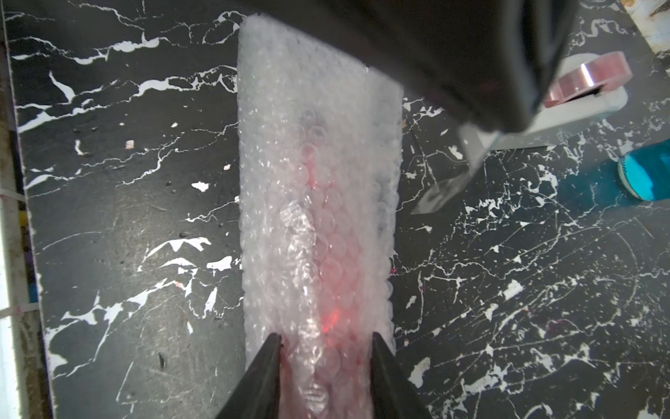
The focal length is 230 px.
Using the camera on my hand, how far up or down is the bubble wrap at (308, 303) from where I point? No need to be exact.
Answer: Up: 19 mm.
how far is the bubble wrap at (308, 303) off the gripper centerline, left or right? No need to be exact.
Answer: Left: 7 mm.
